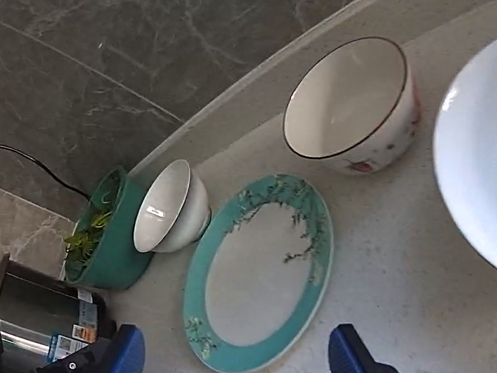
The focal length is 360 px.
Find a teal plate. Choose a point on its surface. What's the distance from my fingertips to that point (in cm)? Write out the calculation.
Where the fingertips would meet: pixel (236, 339), depth ≈ 12.9 cm
Teal plate: pixel (260, 266), depth ≈ 33.4 cm
Forward = object depth − fingertip depth = 33.4 − 12.9 = 20.5 cm
Right of the fingertips ≈ 2.4 cm
Down from the fingertips ≈ -1.2 cm
Straight-line distance = √(forward² + right² + down²) = √(20.5² + 2.4² + (-1.2)²) = 20.7 cm
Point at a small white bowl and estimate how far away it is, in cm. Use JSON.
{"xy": [168, 203], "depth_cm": 46.0}
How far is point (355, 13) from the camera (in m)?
0.272
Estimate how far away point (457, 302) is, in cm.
18.6
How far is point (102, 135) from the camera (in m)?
0.504
